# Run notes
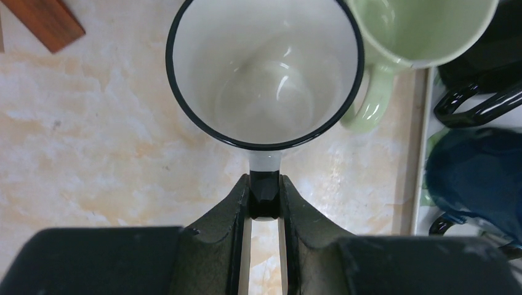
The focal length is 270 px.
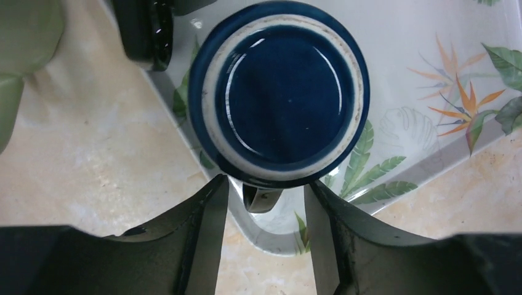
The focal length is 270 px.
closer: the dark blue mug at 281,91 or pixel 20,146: the dark blue mug at 281,91
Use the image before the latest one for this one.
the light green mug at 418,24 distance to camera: 18.8 centimetres
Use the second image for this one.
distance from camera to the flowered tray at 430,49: 21.5 centimetres
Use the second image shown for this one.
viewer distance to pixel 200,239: 8.5 centimetres
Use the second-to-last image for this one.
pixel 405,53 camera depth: 19.0 centimetres
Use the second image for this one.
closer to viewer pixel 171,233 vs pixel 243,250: pixel 171,233
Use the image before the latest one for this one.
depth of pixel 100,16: 20.0 centimetres
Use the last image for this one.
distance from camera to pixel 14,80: 15.1 centimetres
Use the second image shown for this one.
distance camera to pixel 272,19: 10.2 centimetres
